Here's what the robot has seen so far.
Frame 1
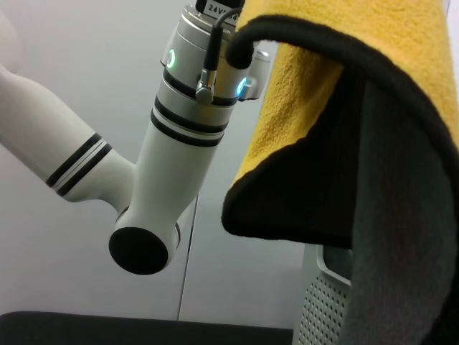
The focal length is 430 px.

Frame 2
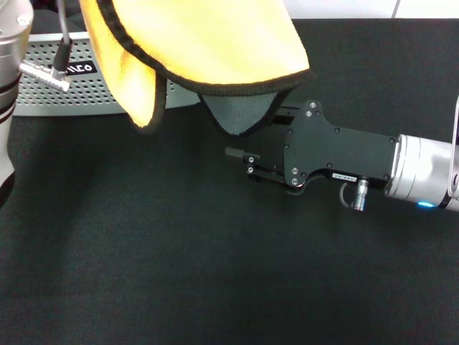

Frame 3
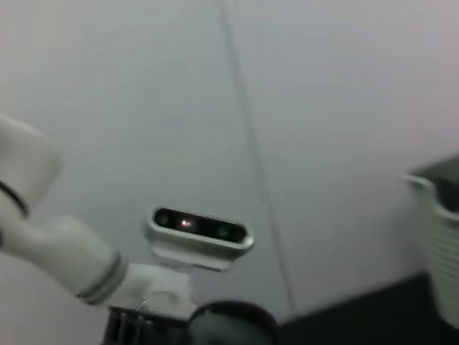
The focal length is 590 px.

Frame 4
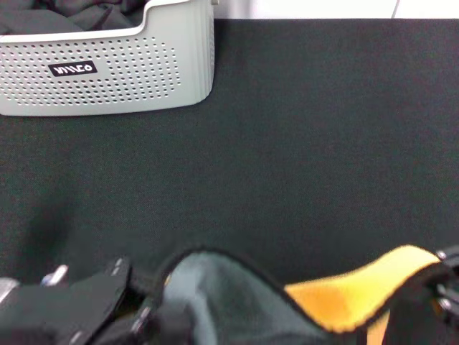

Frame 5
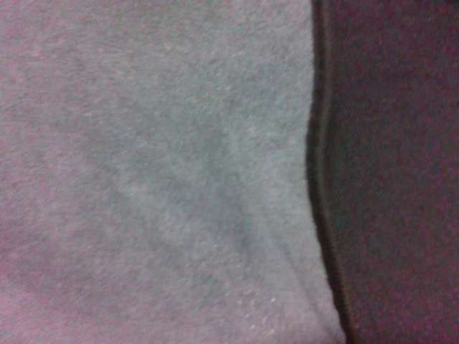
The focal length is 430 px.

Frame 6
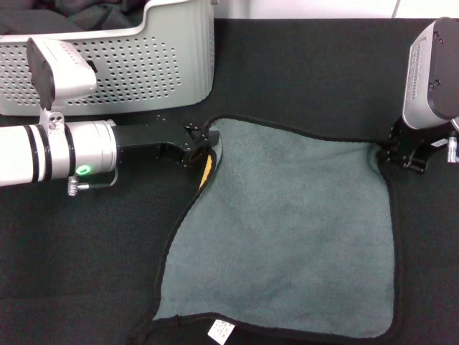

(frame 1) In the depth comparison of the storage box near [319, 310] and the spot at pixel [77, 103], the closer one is the storage box near [319, 310].
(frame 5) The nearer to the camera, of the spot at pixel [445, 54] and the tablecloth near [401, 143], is the tablecloth near [401, 143].
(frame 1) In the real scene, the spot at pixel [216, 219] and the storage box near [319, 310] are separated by 291 mm, point to point.
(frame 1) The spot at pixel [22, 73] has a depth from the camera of 665 mm.
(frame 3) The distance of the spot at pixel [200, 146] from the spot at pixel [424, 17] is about 396 mm.
